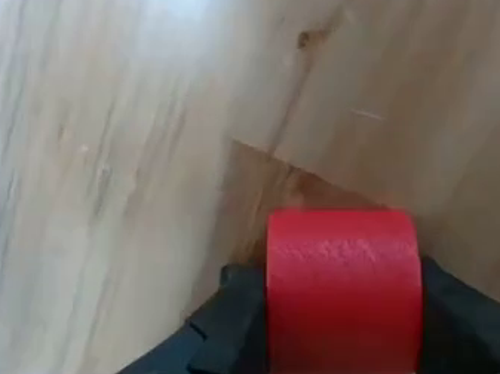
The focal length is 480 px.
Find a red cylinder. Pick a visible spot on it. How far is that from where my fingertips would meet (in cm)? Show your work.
Where the fingertips would meet: at (335, 287), depth ≈ 11.0 cm
Red cylinder: at (343, 294), depth ≈ 8.5 cm
Ahead = object depth - fingertip depth = 8.5 - 11.0 = -2.5 cm
Right of the fingertips ≈ -0.1 cm
Down from the fingertips ≈ -0.3 cm
Total distance = sqrt(ahead^2 + right^2 + down^2) = sqrt((-2.5)^2 + (-0.1)^2 + (-0.3)^2) = 2.5 cm
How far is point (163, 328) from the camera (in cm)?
11.3
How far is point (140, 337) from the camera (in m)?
0.114
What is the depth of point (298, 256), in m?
0.086
